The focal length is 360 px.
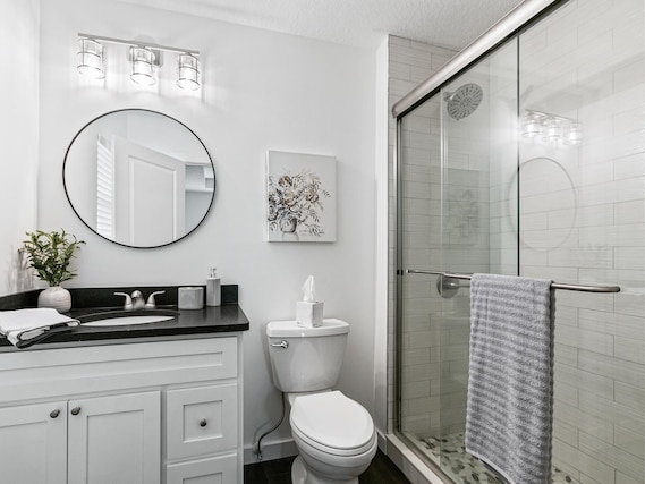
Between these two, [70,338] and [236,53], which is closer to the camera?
[70,338]

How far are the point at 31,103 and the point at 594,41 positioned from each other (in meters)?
2.23

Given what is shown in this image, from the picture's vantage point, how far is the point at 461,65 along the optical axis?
1579mm

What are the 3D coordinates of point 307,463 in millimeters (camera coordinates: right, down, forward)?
(-62, 901, 1471)

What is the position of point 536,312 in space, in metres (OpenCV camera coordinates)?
(0.64, 0.21, 1.12)

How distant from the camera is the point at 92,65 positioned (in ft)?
5.50

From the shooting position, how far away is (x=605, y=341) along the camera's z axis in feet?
3.69

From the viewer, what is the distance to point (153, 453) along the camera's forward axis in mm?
1321

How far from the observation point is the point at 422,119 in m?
1.95

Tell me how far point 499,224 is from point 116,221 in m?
1.77

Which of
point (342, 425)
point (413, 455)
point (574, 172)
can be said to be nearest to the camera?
point (574, 172)

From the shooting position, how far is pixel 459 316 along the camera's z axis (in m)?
1.58

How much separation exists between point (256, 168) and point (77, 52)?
3.35 ft

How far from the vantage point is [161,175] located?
1865 millimetres

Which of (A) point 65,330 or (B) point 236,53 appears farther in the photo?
(B) point 236,53

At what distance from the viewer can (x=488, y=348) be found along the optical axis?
1.30 meters

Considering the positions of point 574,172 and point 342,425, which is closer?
point 574,172

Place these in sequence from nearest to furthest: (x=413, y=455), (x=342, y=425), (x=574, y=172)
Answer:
(x=574, y=172) → (x=342, y=425) → (x=413, y=455)

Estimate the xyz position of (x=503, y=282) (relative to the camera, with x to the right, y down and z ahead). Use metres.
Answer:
(0.61, 0.14, 1.25)

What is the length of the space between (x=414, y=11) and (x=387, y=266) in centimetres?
138

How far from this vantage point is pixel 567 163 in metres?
1.22

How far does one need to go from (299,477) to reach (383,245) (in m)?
1.28

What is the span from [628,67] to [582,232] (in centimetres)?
47
